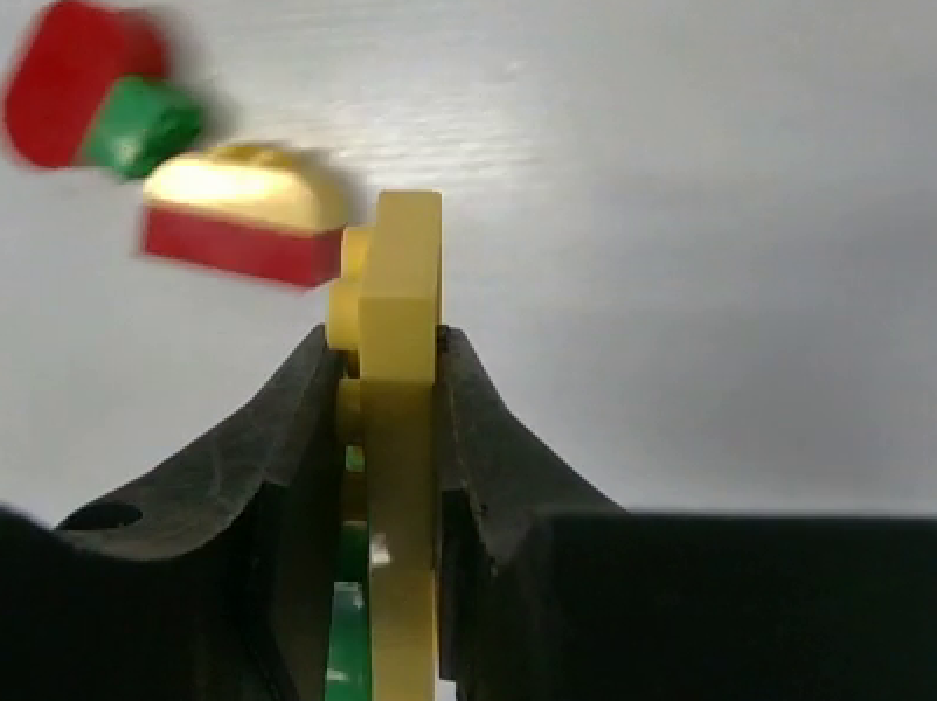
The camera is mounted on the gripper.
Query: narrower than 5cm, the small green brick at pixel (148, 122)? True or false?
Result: True.
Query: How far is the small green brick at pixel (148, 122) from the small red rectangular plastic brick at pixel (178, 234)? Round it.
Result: 4cm.
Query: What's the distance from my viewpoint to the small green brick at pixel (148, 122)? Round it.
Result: 31cm.
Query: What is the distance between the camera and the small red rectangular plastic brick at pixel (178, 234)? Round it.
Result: 31cm.
